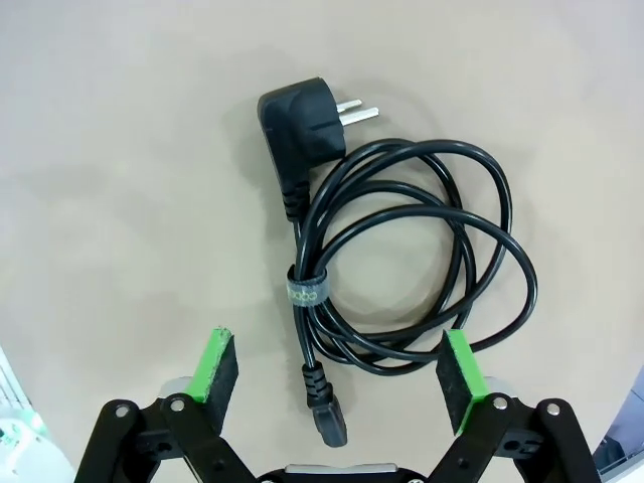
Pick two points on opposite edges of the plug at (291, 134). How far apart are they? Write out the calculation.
Physical span ≈ 3.7 cm
Edges: (257, 109), (329, 161)
Span in the image = √((329 - 257)² + (161 - 109)²) = 89 px
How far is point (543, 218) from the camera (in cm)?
19.6
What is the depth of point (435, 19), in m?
0.152
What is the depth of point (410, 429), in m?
0.246
